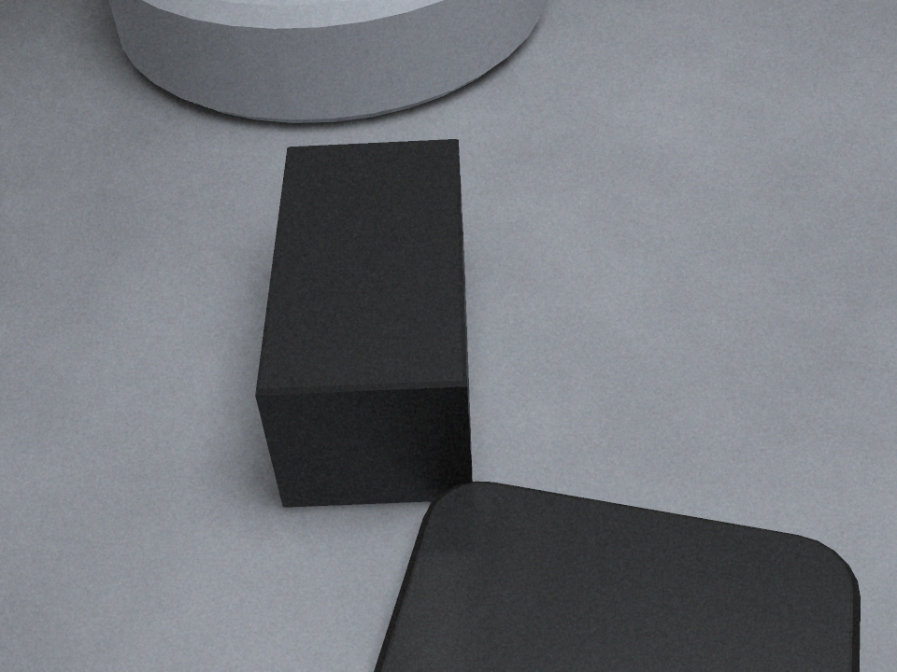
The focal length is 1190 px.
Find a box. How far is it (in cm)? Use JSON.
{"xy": [367, 327], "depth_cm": 21.4}
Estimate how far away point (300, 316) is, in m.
0.217
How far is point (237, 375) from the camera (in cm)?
25.4
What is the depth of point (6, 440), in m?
0.245
